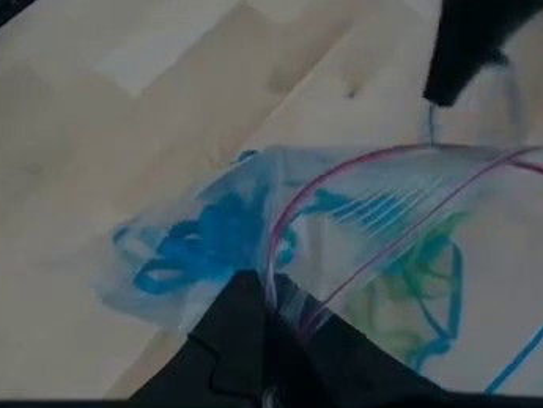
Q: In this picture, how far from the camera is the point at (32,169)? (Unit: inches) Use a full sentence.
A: The distance between the camera and the point at (32,169) comes out to 13.4 inches.
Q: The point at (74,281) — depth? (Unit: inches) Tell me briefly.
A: The point at (74,281) is at a depth of 12.6 inches.
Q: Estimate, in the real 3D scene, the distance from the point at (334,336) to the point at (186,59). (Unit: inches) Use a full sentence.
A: Taking depth into account, the point at (334,336) and the point at (186,59) are 14.3 inches apart.
